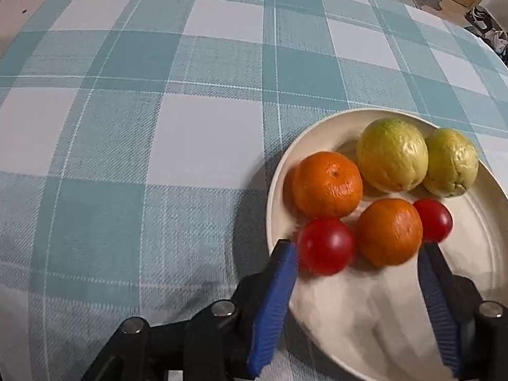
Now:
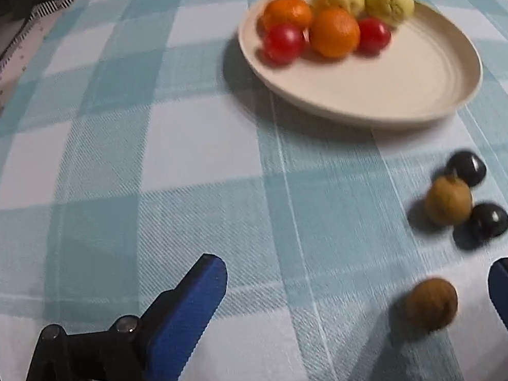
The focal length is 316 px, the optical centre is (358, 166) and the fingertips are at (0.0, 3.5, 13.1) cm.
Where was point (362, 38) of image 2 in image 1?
[422, 239]
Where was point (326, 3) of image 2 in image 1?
[382, 174]
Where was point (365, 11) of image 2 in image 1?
[424, 182]
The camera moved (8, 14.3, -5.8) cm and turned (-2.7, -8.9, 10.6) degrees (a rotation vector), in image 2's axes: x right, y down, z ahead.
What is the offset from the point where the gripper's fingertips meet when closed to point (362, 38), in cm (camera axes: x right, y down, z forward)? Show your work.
Same point in image 1: (422, 239)
Lens distortion: small
With the camera's turn undone = (422, 239) rotated by (2.7, 8.9, -10.6) degrees = (486, 209)
Shift in y = 209 − 38 = 171 px
Pixels from centre = 209 − 166 = 43 px
Depth = (focal length × move down − pixels from centre × move ahead) / shift = (316 × 14.3 − 43 × (-5.8)) / 171 = (4518.8 − (-249.4)) / 171 = 4768.2 / 171 = 27.9 cm
Right of the camera ≈ 0.3 cm
Down from the camera ≈ -12.0 cm
Offset = (right, down, depth) − fingertips = (0.3, -12.0, 27.9) − (0.0, 3.5, 13.1) = (0.3, -15.5, 14.8) cm
Would closing now pinch that exact spot? no
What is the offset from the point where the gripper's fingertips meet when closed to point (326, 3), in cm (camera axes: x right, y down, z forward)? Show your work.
Same point in image 1: (382, 174)
Lens distortion: too large to triangulate
Estimated depth ≈ 27.5 cm
Right of the camera ≈ -3.2 cm
Down from the camera ≈ -15.8 cm
Offset = (right, down, depth) − fingertips = (-3.2, -15.8, 27.5) − (0.0, 3.5, 13.1) = (-3.2, -19.3, 14.4) cm
Would closing now pinch that exact spot? no
